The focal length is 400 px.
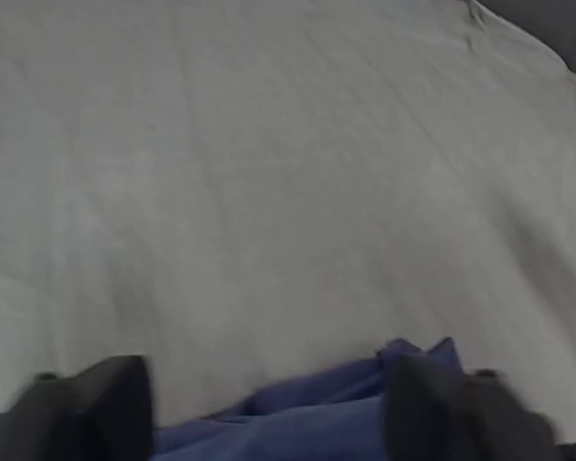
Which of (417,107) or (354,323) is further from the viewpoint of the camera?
(417,107)

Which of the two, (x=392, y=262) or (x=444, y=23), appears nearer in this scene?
(x=392, y=262)

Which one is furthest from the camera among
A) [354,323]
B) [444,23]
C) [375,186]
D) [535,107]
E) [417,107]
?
[444,23]

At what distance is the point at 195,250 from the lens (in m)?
0.323

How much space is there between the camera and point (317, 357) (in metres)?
0.291

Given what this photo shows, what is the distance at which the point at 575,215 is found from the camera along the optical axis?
47.2 centimetres

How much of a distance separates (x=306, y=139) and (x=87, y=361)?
31.7 centimetres

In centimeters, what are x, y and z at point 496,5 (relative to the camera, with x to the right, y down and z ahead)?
(62.0, -63.3, 94.7)

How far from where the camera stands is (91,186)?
13.24 inches

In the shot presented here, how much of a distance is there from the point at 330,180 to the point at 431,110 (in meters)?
0.247

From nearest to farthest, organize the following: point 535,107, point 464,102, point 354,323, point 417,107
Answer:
point 354,323 < point 417,107 < point 464,102 < point 535,107

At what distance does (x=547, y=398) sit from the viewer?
0.991 ft

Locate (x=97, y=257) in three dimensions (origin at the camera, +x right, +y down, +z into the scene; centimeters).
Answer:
(-15.0, 2.4, 29.7)

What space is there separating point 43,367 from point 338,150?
35.7 cm

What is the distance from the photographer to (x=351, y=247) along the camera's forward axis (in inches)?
14.29

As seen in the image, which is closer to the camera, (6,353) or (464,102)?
(6,353)

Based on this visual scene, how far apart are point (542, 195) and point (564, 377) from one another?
0.861 ft

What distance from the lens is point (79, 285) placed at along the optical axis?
0.277 m

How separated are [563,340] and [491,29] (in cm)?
85.5

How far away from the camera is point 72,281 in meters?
0.277

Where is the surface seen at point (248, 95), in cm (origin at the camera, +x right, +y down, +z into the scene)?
(-4.8, -16.6, 47.6)

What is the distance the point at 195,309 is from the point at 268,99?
29.4cm

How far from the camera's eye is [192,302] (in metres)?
0.294
